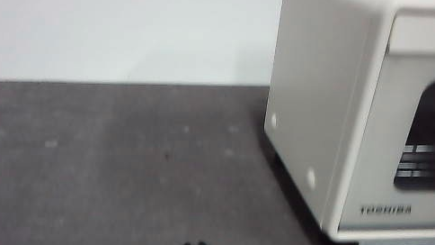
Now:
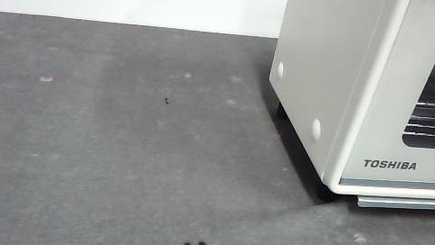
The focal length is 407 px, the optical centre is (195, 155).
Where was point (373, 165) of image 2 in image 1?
[369, 211]
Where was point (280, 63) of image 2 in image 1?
[273, 114]
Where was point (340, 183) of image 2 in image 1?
[338, 230]
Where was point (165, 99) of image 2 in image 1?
[166, 154]
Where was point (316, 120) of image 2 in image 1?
[311, 169]
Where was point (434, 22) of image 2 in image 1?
[408, 76]
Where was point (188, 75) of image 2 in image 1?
[187, 128]
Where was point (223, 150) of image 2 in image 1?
[224, 202]
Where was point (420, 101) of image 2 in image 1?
[407, 145]
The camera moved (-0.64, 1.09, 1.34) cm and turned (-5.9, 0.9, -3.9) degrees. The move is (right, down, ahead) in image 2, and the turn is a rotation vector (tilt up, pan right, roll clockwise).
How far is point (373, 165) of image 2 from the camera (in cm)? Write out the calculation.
Same point in image 1: (369, 211)
Lens distortion: small
Without the rotation = (369, 211) rotated by (5.9, -0.9, 3.9) degrees = (357, 180)
Shift in x = 357 - 373 = -16 px
Pixels from centre = 357 - 195 = 162 px
Depth = (focal length × move right - pixels from centre × move ahead) / shift = (407 × (-0.64) - 162 × 1.34) / (-16) = (-260.48 - 217.08) / (-16) = -477.56 / (-16) = 29.8 cm
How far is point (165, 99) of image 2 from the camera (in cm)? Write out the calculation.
Same point in image 1: (166, 154)
Lens distortion: small
Without the rotation = (166, 154) rotated by (5.9, -0.9, 3.9) degrees = (161, 110)
Shift in y = 110 - 99 = 11 px
Pixels from centre = 110 - 155 = -45 px
Depth = (focal length × move down - pixels from centre × move ahead) / shift = (407 × 1.09 - (-45) × 1.34) / 11 = (443.63 - (-60.3)) / 11 = 503.93 / 11 = 45.8 cm
